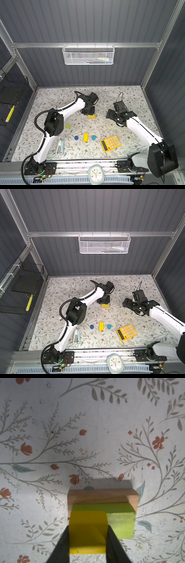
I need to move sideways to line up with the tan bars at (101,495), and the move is 1.5 cm to the right.
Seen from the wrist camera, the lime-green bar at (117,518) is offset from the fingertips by 2.9 cm to the right.
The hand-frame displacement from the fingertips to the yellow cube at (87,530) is 0.0 cm to the right, 1.3 cm up and 0.7 cm back.
